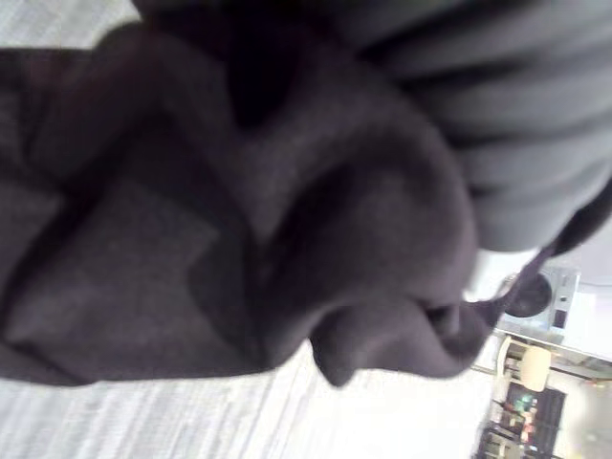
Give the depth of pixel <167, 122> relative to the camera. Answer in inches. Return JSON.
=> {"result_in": 2.5}
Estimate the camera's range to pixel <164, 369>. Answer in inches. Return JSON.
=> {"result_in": 2.8}
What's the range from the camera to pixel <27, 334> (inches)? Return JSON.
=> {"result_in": 2.4}
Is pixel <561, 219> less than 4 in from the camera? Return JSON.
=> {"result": true}
